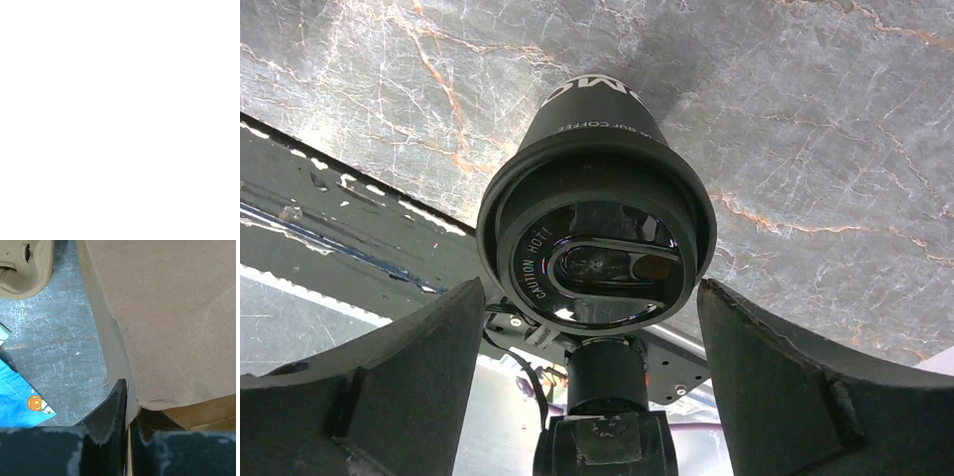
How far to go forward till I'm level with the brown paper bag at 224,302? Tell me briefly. Around 3.4 cm forward.
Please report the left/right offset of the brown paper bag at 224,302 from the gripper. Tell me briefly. Should be 5.9 cm to the right.
